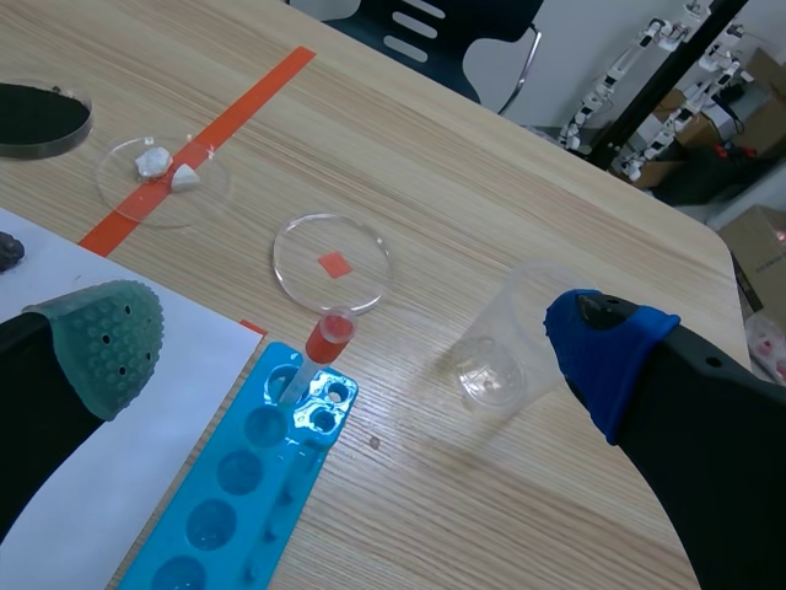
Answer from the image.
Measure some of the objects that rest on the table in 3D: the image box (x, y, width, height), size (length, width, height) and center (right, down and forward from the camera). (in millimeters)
clear plastic cup: [452, 259, 140, 156]; [67, 52, 89]; [73, 28, 308] mm

